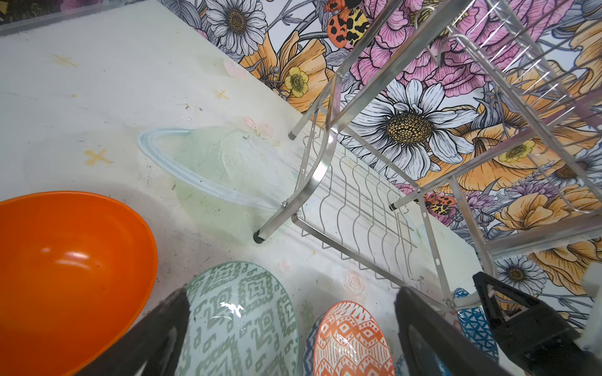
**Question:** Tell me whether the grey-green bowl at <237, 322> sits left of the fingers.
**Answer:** Yes

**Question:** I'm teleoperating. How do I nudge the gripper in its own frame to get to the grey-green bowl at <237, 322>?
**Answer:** Left 2.2 inches, down 5.2 inches, forward 2.9 inches

